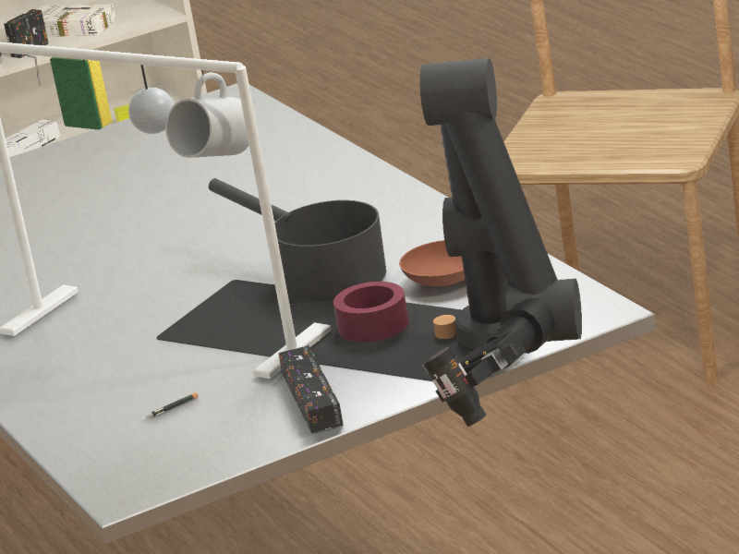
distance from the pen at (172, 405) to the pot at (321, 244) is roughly 0.50 m
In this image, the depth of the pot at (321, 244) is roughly 4.14 m.
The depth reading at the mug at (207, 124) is 3.80 m.
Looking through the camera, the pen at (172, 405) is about 3.76 m away.
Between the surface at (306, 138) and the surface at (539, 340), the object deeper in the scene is the surface at (306, 138).
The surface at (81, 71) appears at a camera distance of 3.85 m.
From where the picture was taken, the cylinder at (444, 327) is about 3.82 m away.
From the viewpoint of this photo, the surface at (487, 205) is 3.61 m away.
